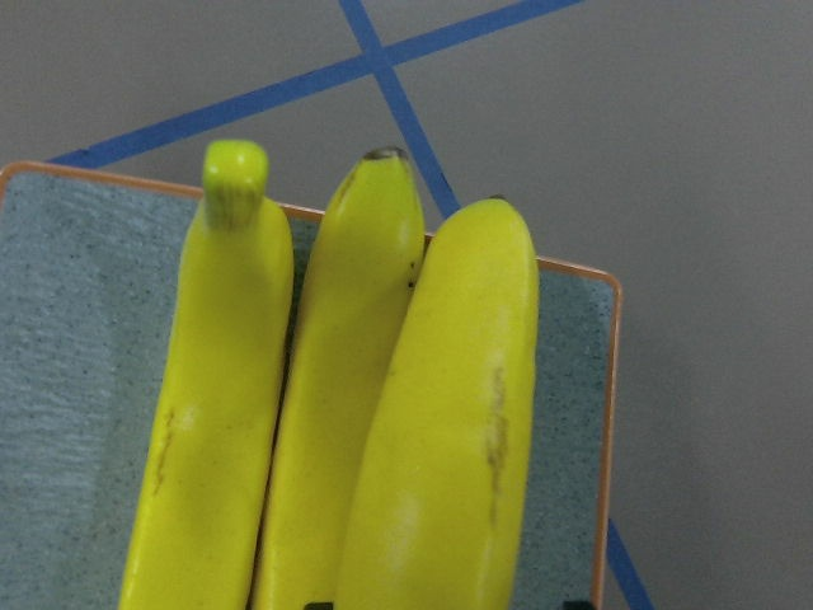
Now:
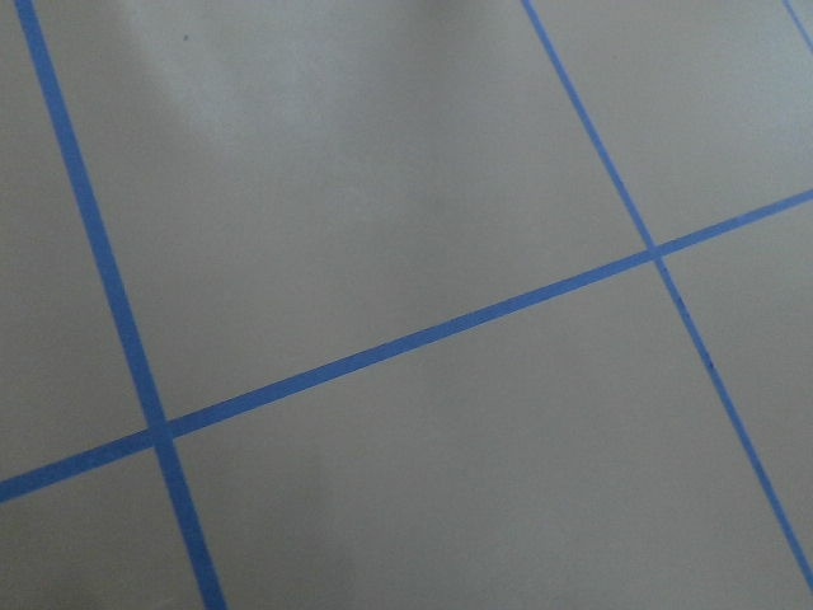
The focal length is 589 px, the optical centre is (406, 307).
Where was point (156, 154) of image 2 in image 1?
out of view
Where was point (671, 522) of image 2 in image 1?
out of view
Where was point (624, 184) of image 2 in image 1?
out of view
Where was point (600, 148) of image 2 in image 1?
out of view
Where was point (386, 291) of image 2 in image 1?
out of view
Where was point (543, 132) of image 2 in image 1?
out of view
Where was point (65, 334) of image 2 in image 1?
out of view
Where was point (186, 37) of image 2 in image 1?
out of view
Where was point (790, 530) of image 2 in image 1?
out of view
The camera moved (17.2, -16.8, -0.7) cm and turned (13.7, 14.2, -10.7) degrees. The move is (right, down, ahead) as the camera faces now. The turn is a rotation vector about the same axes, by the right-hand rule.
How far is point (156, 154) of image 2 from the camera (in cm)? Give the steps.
Match in image 1: out of view, so can't triangulate
Depth by eye: about 40.9 cm
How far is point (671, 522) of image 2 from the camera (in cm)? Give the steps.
Match in image 1: out of view, so can't triangulate
Depth by eye: about 46.8 cm
